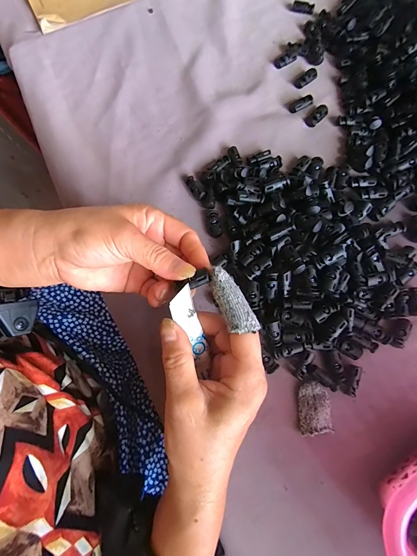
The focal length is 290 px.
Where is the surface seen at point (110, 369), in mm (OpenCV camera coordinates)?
(-119, 112, 359)

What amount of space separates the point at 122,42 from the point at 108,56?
2.7 cm

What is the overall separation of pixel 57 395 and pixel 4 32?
1.608 ft

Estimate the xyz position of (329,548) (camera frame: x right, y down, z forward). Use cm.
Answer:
(10.1, 22.5, 24.4)

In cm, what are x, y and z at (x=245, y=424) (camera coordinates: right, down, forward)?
(2.5, 10.0, 20.1)

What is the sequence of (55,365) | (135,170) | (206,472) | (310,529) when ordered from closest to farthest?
(206,472) → (310,529) → (55,365) → (135,170)

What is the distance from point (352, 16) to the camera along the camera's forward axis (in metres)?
0.357

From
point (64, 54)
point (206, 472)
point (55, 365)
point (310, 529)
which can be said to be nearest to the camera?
point (206, 472)

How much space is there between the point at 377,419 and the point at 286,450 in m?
0.088

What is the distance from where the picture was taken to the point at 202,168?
32.7cm

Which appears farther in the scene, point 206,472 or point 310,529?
point 310,529

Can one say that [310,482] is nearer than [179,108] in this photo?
Yes

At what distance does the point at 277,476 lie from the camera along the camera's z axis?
0.256m

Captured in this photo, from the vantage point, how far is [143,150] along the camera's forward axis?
1.115 feet

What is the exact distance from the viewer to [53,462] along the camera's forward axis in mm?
219

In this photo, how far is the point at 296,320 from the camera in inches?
10.52

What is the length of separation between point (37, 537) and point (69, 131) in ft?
1.223

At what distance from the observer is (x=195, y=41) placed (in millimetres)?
375

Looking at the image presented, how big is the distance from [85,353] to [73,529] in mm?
180

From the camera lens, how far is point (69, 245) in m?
0.209

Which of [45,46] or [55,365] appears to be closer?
[55,365]

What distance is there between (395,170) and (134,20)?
381 mm

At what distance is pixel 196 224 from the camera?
0.316m
